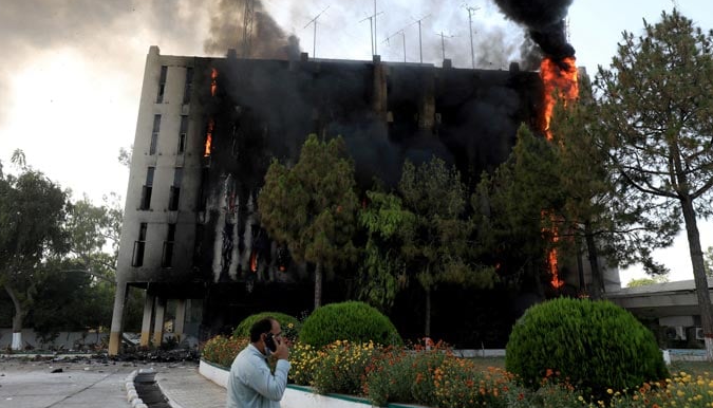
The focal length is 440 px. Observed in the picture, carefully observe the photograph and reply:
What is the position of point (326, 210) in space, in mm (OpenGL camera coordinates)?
(-1355, -313, -19972)

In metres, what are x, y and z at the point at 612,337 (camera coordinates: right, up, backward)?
(3.21, -1.68, -5.52)

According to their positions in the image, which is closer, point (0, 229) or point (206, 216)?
point (206, 216)

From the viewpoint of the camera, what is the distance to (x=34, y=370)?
1751 centimetres

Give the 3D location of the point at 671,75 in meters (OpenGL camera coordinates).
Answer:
(10.16, 4.14, -14.26)

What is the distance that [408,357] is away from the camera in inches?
289

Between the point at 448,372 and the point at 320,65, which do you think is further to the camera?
the point at 320,65

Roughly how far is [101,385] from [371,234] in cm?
1234

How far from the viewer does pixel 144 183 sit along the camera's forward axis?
88.3 feet

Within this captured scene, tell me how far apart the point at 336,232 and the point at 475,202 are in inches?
284

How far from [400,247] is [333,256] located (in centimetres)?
336

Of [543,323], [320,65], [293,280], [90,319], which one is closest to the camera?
[543,323]

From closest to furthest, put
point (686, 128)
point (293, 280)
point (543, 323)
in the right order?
point (543, 323) → point (686, 128) → point (293, 280)

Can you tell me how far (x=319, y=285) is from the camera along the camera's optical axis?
2100 centimetres

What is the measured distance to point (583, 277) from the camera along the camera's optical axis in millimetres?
26553

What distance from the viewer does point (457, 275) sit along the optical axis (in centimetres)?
1960

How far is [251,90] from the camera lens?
2784cm

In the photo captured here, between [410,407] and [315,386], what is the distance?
2.48 m

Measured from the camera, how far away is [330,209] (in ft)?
67.2

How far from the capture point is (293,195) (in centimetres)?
2038

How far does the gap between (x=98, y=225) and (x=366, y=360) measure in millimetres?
46176

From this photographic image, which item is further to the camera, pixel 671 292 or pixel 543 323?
pixel 671 292

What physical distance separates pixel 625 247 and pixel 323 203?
519 inches
